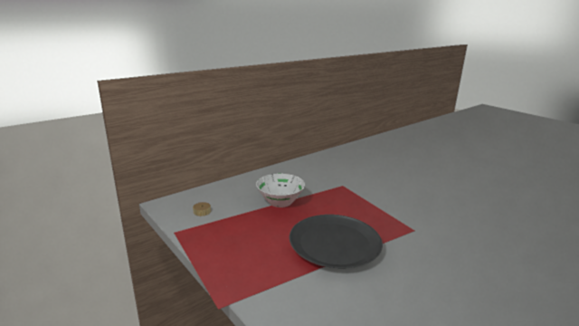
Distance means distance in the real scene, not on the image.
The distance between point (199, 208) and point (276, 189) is 18.9 cm.
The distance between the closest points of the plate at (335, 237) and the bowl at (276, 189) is 6.1 cm.
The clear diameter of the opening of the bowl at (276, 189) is 10.7 cm.
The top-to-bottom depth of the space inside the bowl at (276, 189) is 4.0 cm.
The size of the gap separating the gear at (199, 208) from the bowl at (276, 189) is 10.8 cm.
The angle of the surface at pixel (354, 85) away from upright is 0°.
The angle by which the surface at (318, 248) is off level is 0°.
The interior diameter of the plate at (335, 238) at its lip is 17.1 cm.
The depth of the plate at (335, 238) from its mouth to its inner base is 1.0 cm.
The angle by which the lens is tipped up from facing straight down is 67°.
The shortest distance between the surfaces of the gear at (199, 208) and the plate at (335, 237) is 19.2 cm.
